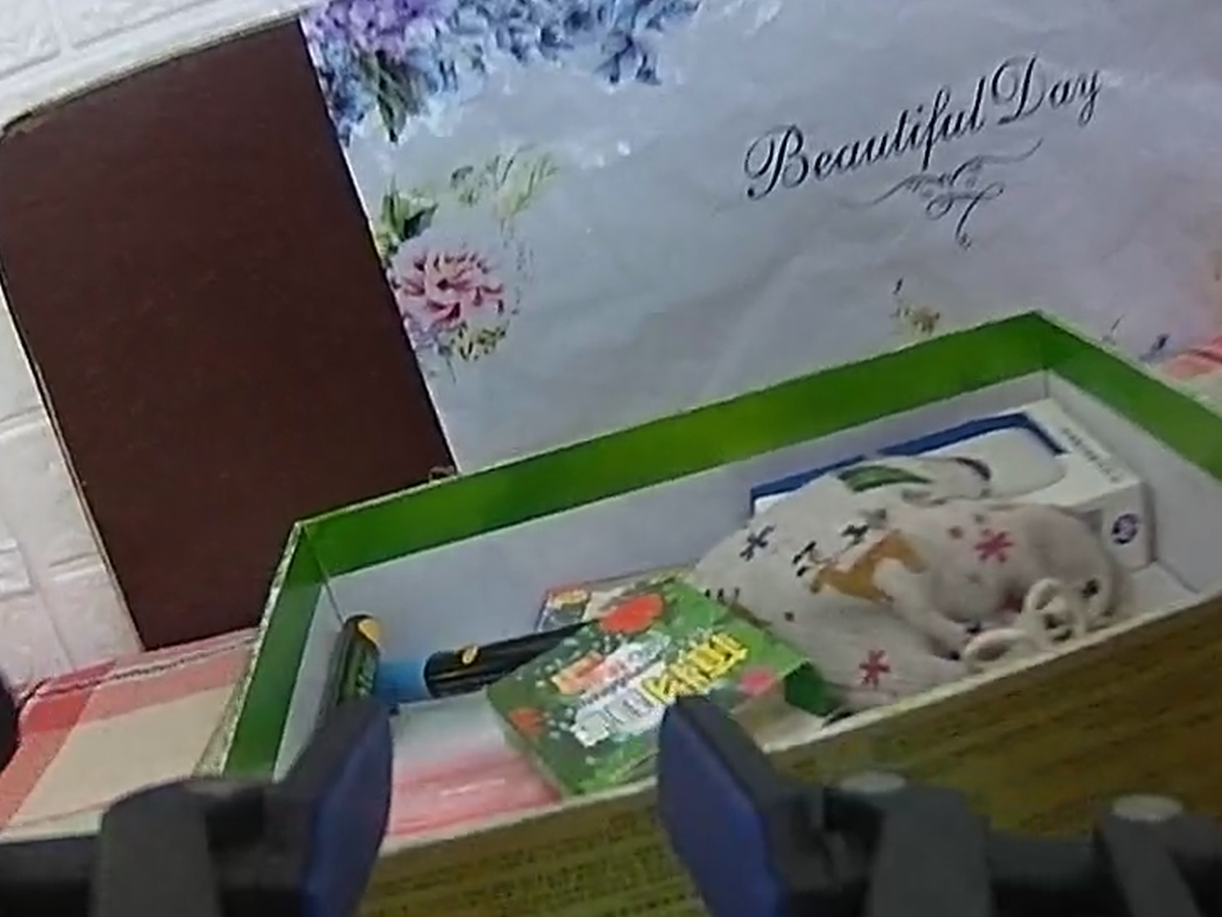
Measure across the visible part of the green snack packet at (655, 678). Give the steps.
Physical size ~ 6.5 cm
Edges: (507, 725), (776, 640)
Size in pixels = sqrt((776 - 507)**2 + (725 - 640)**2) = 282 px
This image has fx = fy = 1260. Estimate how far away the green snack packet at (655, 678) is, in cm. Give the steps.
Distance from the camera = focal length * physical size / size in pixels = 1260 * 6.5 / 282 = 29.0 cm
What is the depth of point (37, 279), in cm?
51.3
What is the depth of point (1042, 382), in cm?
42.0
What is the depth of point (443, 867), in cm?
23.3
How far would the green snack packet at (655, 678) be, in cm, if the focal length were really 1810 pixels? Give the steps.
Distance from the camera = focal length * physical size / size in pixels = 1810 * 6.5 / 282 = 41.7 cm
